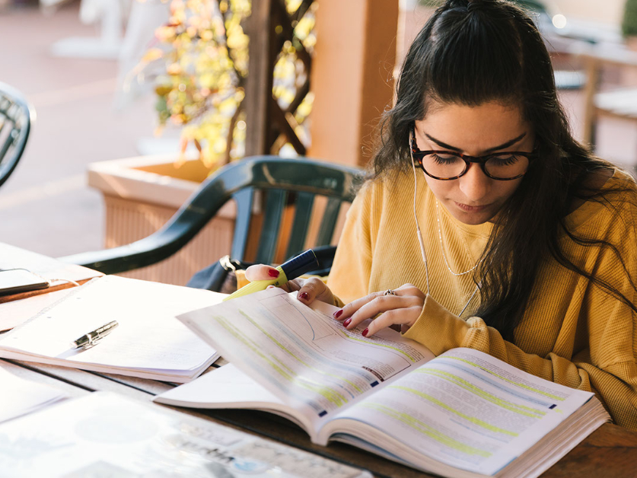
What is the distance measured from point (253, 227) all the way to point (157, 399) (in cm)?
191

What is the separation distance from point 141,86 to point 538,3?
22.2 feet

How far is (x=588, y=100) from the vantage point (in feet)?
17.5

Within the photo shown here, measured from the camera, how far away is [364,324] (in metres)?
1.26

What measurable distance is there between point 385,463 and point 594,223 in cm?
56

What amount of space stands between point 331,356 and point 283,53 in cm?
198

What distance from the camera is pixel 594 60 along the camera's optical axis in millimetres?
5429

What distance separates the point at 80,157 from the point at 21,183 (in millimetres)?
641

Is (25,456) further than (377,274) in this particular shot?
No

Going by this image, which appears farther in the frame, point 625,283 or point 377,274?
point 377,274

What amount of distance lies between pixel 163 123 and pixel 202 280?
5.41 feet

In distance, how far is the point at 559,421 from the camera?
3.27 ft

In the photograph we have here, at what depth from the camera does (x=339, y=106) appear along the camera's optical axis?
2873 mm

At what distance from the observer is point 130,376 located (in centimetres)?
115

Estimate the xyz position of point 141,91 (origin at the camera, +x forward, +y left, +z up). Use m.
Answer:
(3.89, 0.76, 0.63)

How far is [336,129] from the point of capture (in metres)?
2.90

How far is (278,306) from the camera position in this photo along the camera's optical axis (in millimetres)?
1217

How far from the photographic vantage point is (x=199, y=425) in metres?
1.00

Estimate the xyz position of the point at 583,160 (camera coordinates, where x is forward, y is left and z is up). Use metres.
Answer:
(1.39, -0.41, 0.12)

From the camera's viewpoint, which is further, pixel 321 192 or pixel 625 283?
pixel 321 192

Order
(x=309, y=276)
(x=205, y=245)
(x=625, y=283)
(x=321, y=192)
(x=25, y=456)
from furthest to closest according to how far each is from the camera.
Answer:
(x=205, y=245), (x=321, y=192), (x=309, y=276), (x=625, y=283), (x=25, y=456)

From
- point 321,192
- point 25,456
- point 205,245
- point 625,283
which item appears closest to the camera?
point 25,456

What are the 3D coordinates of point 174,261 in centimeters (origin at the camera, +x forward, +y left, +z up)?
(295, 47, -7)
